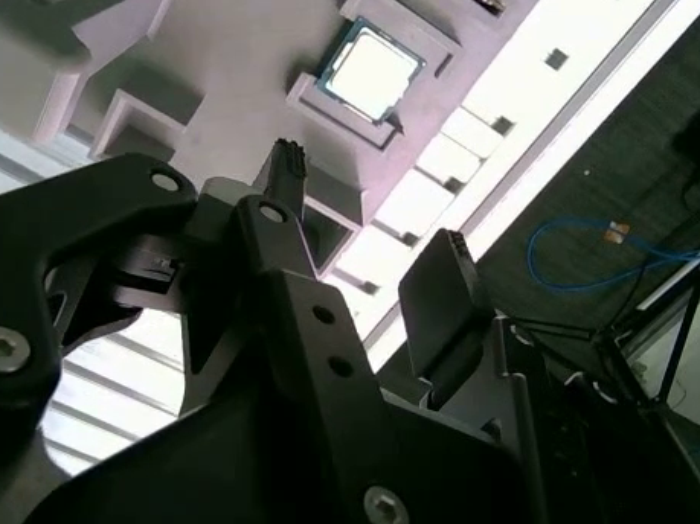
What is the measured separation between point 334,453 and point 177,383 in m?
0.36

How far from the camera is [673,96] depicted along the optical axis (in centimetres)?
117.4

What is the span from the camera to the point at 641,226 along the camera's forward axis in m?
1.32

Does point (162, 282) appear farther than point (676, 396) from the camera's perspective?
No

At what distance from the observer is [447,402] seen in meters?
0.12

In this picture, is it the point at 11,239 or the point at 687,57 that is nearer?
the point at 11,239

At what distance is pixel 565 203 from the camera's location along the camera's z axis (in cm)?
129.7

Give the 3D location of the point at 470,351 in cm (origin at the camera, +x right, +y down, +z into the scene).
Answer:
(2.5, 1.8, 12.6)

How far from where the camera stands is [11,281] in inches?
2.88

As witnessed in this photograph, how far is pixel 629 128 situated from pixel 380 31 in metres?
1.09

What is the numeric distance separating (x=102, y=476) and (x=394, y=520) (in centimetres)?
3.1

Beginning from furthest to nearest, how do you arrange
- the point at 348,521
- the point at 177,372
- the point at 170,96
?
the point at 177,372 > the point at 170,96 > the point at 348,521

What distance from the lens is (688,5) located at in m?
0.28

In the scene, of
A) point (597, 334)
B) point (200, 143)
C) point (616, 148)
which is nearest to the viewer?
point (200, 143)

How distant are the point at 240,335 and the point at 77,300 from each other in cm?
2.7

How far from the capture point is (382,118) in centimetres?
28.9

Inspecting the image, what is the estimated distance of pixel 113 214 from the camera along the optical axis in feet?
0.31

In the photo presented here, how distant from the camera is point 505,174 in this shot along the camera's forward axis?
1.073 feet

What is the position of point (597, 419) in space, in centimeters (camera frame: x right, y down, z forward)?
(4.4, 2.8, 10.9)

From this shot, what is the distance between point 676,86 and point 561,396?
1.26 metres

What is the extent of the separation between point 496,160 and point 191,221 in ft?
0.79

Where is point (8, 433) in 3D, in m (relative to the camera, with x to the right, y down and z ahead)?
(-0.037, 0.019, 0.064)

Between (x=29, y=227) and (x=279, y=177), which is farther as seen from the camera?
(x=279, y=177)
